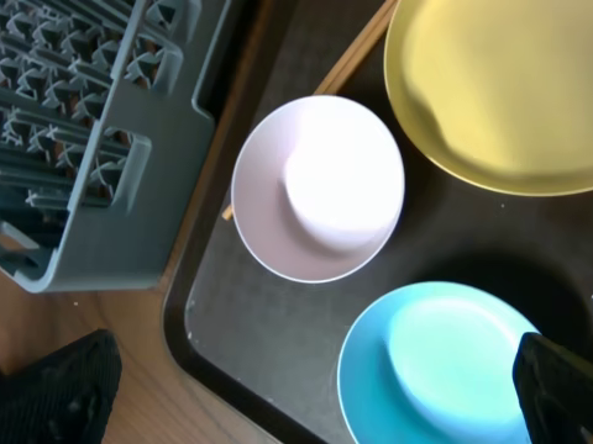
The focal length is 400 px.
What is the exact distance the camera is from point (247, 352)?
1.058 feet

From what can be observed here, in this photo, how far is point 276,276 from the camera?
315 millimetres

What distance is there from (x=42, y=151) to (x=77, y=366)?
0.443 m

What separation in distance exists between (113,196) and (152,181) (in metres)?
0.031

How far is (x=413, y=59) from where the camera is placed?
271 millimetres

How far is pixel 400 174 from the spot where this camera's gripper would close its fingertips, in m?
0.160

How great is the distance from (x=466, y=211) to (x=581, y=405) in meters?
0.198

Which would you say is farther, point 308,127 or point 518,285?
point 308,127

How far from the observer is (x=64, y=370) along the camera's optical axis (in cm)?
8.0

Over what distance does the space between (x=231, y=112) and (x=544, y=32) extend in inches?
9.15

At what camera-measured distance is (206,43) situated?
312 millimetres

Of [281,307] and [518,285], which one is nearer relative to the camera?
[518,285]

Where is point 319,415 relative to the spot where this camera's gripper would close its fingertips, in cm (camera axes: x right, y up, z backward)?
(1.4, -10.7, -19.7)

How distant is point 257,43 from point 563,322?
301 millimetres

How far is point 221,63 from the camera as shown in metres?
0.333

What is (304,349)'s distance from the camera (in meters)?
0.300

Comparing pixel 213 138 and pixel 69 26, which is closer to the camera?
pixel 213 138

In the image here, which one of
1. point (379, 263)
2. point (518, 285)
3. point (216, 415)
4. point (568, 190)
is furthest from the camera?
point (216, 415)

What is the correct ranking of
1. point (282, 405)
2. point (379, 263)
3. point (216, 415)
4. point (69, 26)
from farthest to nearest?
point (69, 26) → point (216, 415) → point (282, 405) → point (379, 263)

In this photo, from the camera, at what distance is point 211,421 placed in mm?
336

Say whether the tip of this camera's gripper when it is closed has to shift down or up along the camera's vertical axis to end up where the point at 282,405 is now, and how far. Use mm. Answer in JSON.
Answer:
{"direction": "down", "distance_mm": 106}

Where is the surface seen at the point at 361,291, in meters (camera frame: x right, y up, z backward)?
(0.047, -0.050, -0.284)

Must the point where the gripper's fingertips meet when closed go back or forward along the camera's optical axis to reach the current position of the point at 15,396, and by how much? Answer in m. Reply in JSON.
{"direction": "back", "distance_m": 0.026}

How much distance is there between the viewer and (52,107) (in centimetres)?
43.7

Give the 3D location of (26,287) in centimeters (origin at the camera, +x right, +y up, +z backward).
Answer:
(-19.2, -4.7, -29.1)

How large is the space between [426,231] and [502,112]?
89mm

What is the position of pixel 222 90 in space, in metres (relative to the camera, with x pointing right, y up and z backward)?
(-0.062, 0.113, -0.346)
